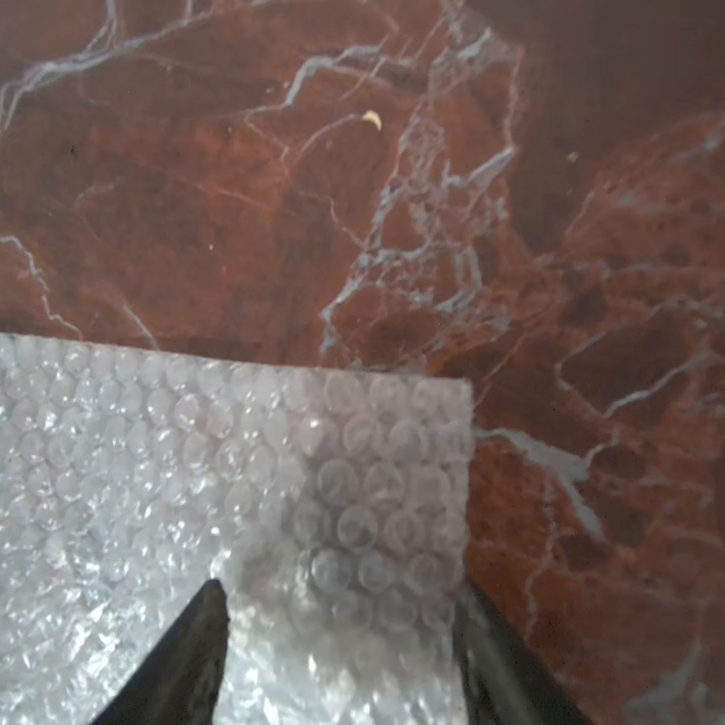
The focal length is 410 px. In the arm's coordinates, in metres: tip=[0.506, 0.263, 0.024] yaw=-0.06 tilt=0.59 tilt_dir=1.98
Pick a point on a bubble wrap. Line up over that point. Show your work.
Bubble wrap: at (17, 489)
Spot straight below the gripper: (348, 581)
Gap right in the picture ≈ -0.111 m
Gap up in the picture ≈ 0.014 m
Picture right, in the arm's axes = (cos(yaw), sin(yaw)) = (cos(-0.06), sin(-0.06)) = (0.998, -0.060)
Picture up, in the arm's axes = (-sin(yaw), cos(yaw)) = (0.060, 0.998)
Move = gap right × picture right + gap up × picture up = -0.111 × (0.998, -0.060) + 0.014 × (0.060, 0.998) = (-0.110, 0.021) m
Goal = tip + move = (0.506, 0.263) + (-0.110, 0.021) = (0.396, 0.284) m
Distance to move = √((-0.110)² + 0.021²) = 0.112 m
Already lined up (within 0.02 m)? 0.112 ≥ 0.02, so no
